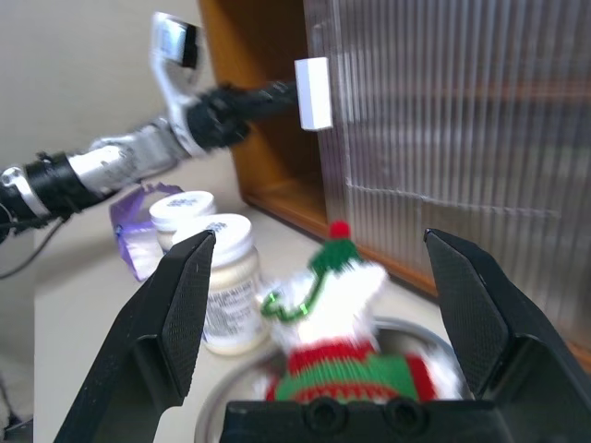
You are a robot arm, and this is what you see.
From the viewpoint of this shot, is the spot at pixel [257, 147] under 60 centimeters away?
yes
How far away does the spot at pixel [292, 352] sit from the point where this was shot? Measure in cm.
19.0 centimeters
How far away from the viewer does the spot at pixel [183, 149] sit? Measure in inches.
14.8 inches
